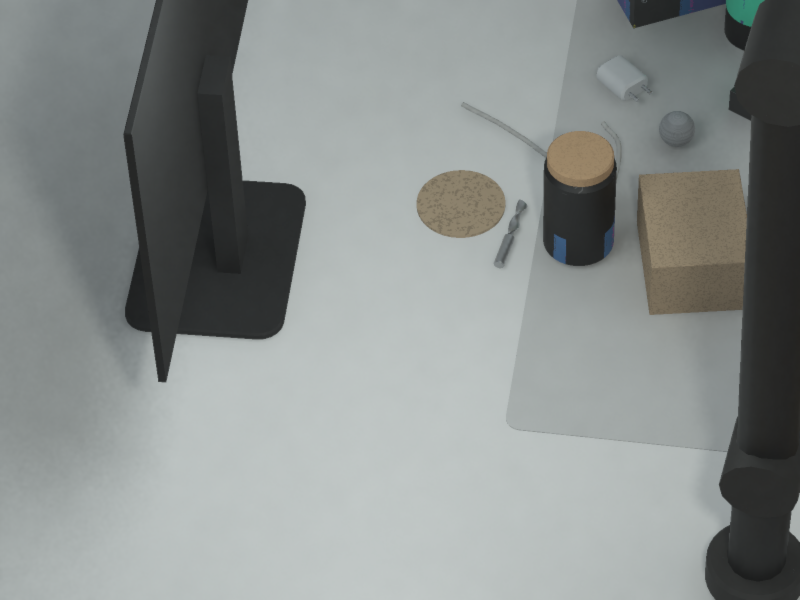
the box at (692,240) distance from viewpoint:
3.11 meters.
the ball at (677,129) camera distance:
3.28 meters.
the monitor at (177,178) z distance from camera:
2.92 meters.
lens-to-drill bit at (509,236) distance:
3.21 meters.
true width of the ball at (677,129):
0.04 meters.
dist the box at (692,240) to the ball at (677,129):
0.21 meters.
